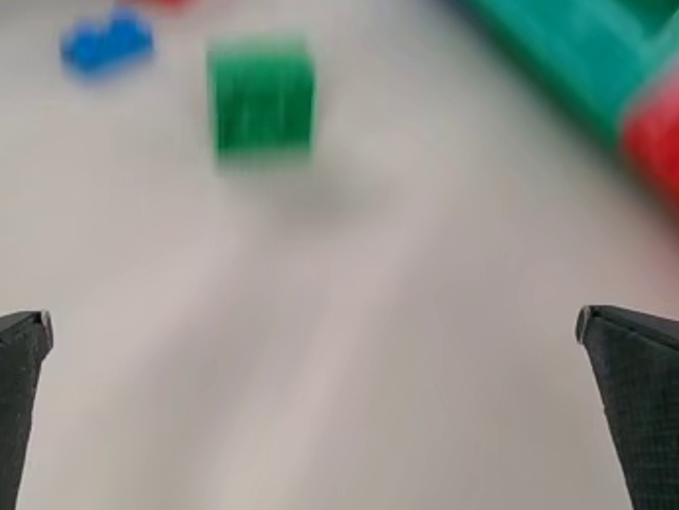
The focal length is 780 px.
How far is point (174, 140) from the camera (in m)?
0.251
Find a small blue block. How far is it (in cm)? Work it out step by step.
Location: (93, 46)
Edges: (63, 58), (151, 29)
Size in the image = √((151 − 63)² + (58 − 29)²) = 93 px
True size ≈ 3.4 cm
Distance = focal length × true size ÷ size in the image = 780 × 3.4 ÷ 93 = 28.5 cm
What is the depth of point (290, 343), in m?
0.192
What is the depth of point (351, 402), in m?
0.179
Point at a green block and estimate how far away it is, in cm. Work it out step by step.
Location: (260, 79)
Edges: (260, 43), (264, 151)
Size in the image = √((264 − 260)² + (151 − 43)²) = 108 px
True size ≈ 3.3 cm
Distance = focal length × true size ÷ size in the image = 780 × 3.3 ÷ 108 = 23.8 cm
